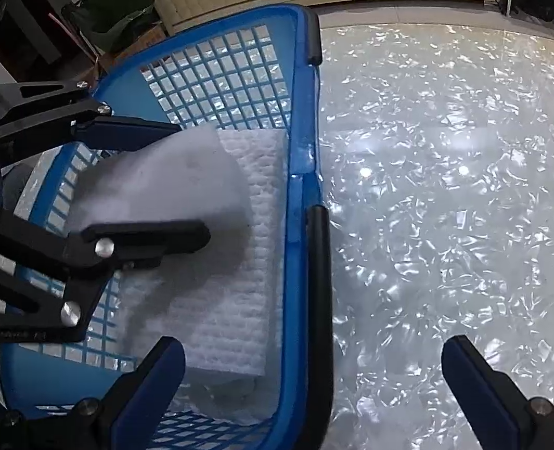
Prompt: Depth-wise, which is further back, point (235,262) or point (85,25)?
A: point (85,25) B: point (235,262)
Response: A

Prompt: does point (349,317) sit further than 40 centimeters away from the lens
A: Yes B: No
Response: B

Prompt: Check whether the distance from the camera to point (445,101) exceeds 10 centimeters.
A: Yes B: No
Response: A

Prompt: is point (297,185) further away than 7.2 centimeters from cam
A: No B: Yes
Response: B

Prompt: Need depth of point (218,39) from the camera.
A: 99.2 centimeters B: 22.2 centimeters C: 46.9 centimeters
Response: B

